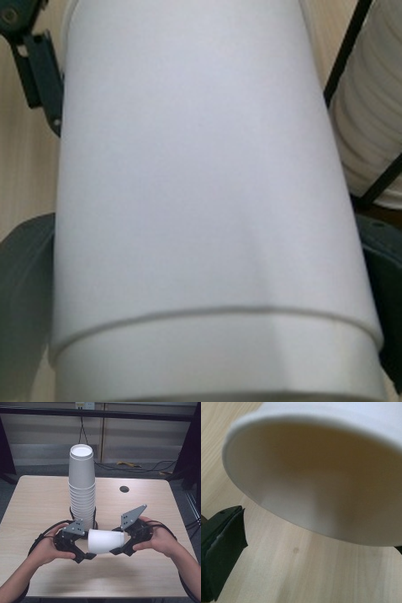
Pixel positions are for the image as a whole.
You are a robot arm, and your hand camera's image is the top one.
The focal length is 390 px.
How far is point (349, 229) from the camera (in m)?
0.075
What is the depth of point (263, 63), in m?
0.078
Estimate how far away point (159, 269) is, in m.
0.062
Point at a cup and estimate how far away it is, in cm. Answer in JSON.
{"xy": [204, 222], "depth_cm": 6.4}
